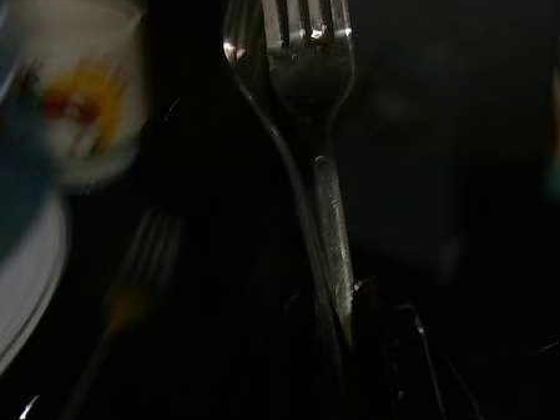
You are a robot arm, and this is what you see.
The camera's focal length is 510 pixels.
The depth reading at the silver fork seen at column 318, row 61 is 11.9 cm.
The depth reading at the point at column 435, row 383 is 7.2 cm.
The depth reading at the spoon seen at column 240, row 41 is 12.3 cm.
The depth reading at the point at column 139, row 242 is 25.7 cm.
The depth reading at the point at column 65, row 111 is 24.9 cm.
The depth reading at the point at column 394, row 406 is 6.9 cm.
